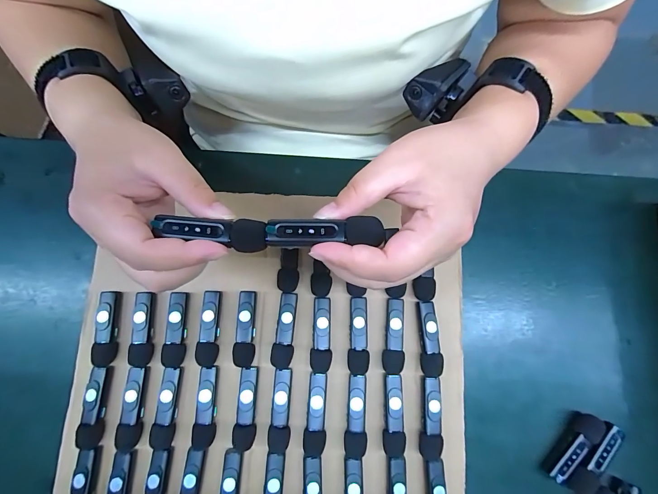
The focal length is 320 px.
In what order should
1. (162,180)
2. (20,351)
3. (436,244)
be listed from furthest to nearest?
(20,351)
(162,180)
(436,244)

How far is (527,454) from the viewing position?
0.926 feet

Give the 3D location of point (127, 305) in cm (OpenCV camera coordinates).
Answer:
(-18.9, 5.5, 30.2)

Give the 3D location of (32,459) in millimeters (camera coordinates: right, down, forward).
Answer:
(-256, 183, 277)

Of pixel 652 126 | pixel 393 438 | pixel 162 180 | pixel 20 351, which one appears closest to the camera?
pixel 162 180

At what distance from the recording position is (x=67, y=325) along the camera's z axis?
29.9 centimetres

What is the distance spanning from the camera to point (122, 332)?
29.7 cm

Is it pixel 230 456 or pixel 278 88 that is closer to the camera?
pixel 278 88

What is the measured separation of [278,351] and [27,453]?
23.3 centimetres

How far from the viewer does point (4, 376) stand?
28.9 cm

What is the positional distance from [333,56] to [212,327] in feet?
0.774

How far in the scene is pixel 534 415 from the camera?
0.290 m

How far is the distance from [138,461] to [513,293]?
370mm

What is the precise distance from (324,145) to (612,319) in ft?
1.109

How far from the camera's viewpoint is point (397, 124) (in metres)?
0.341

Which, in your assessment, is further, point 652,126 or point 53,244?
point 652,126

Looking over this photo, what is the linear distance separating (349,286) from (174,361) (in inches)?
6.63

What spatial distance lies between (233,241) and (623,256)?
1.214ft

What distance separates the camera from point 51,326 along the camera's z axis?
30.1 centimetres

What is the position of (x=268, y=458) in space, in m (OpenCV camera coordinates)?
(-0.051, 0.177, 0.270)

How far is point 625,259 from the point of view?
31.7 centimetres

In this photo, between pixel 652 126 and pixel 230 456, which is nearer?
pixel 230 456

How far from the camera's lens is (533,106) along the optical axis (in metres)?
0.224
